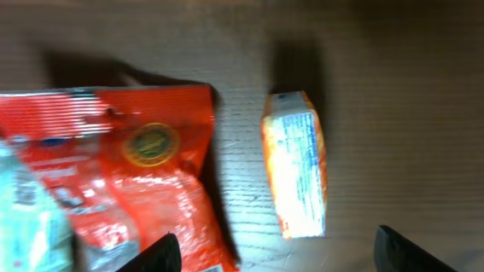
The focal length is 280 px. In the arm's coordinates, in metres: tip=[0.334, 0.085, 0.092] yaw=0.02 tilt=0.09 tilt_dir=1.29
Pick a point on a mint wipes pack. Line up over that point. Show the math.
Mint wipes pack: at (35, 227)
Going straight down, the gripper lands at: (268, 185)
Gap right in the picture ~ -0.157 m
Gap up in the picture ~ -0.047 m
Picture right, in the arm's axes = (cos(yaw), sin(yaw)) = (cos(0.02), sin(0.02)) = (1.000, 0.020)
Picture up, in the arm's axes = (-sin(yaw), cos(yaw)) = (-0.020, 1.000)
Move = gap right * picture right + gap up * picture up = -0.157 * (1.000, 0.020) + (-0.047) * (-0.020, 1.000) = (-0.156, -0.050) m
Target = tip + move = (0.334, 0.085) + (-0.156, -0.050) = (0.178, 0.035) m
Length of the move = sqrt((-0.156)**2 + (-0.050)**2) = 0.164 m
Lined up already (within 0.02 m)? 0.164 >= 0.02, so no
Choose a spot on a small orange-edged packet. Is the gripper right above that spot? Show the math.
Small orange-edged packet: at (293, 141)
Going straight down, the gripper lands at: (268, 185)
Gap right in the picture ~ 0.012 m
Gap up in the picture ~ 0.025 m
Picture right, in the arm's axes = (cos(yaw), sin(yaw)) = (cos(0.02), sin(0.02)) = (1.000, 0.020)
Picture up, in the arm's axes = (-sin(yaw), cos(yaw)) = (-0.020, 1.000)
Move = gap right * picture right + gap up * picture up = 0.012 * (1.000, 0.020) + 0.025 * (-0.020, 1.000) = (0.011, 0.025) m
Target = tip + move = (0.334, 0.085) + (0.011, 0.025) = (0.345, 0.110) m
Length of the move = sqrt(0.011**2 + 0.025**2) = 0.027 m
Lined up (within 0.02 m)? 0.027 >= 0.02, so no
